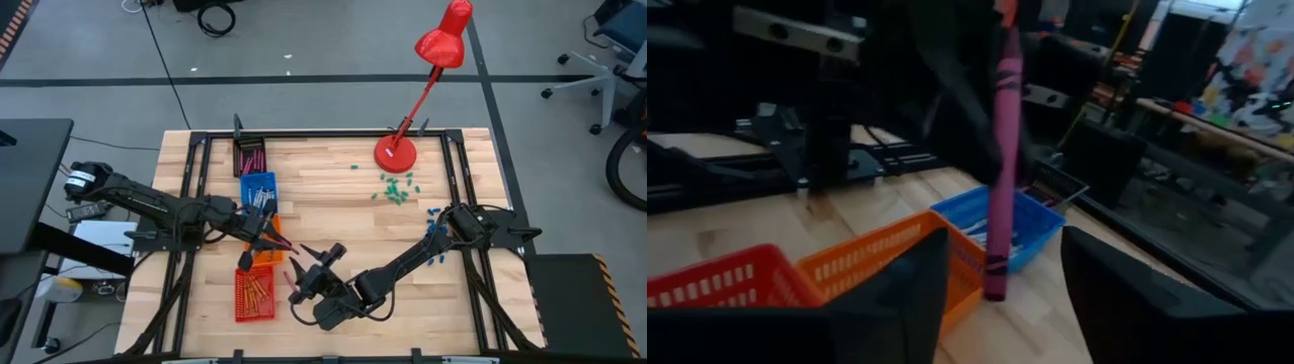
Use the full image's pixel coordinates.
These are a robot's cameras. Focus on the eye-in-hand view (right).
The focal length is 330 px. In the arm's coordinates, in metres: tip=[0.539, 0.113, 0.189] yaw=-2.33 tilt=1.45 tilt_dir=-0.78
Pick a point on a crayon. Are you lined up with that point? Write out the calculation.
Crayon: at (1002, 210)
Going straight down, the gripper lands at: (1005, 241)
Gap right in the image ≈ -0.002 m
Gap up in the image ≈ 0.006 m
Image right, in the arm's axes = (cos(yaw), sin(yaw)) = (cos(-2.33), sin(-2.33)) = (-0.688, -0.725)
Image up, in the arm's axes = (-sin(yaw), cos(yaw)) = (0.725, -0.688)
Move = gap right × image right + gap up × image up = -0.002 × (-0.688, -0.725) + 0.006 × (0.725, -0.688) = (0.006, -0.003) m
New position = tip + move = (0.539, 0.113) + (0.006, -0.003) = (0.545, 0.110) m
Distance to move = √(0.006² + (-0.003)²) = 0.007 m
Lined up (within 0.02 m)? 0.007 < 0.02, so yes
